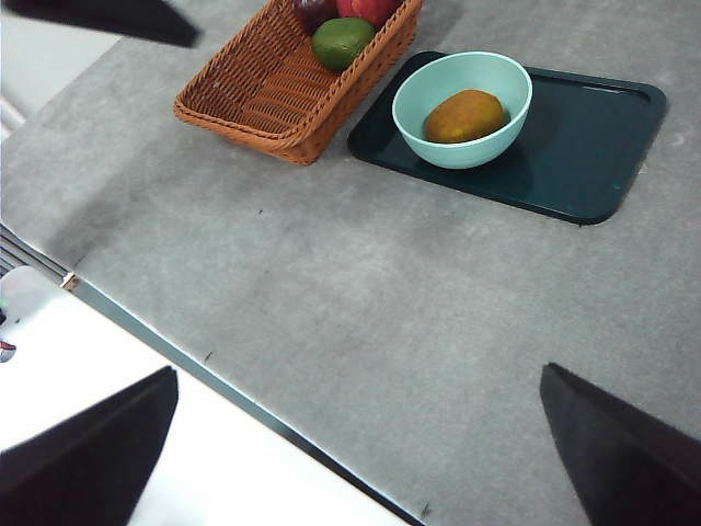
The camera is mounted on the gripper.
Prompt: Is the gap between the camera and point (405,271) smaller than 20 centimetres?
Response: nope

Prompt: Which is further into the scene, point (56,336) or point (662,326)?
Response: point (56,336)

Prompt: Distance of point (409,316) from the lens? Roughly is fine. Spell it out.
Response: forty centimetres

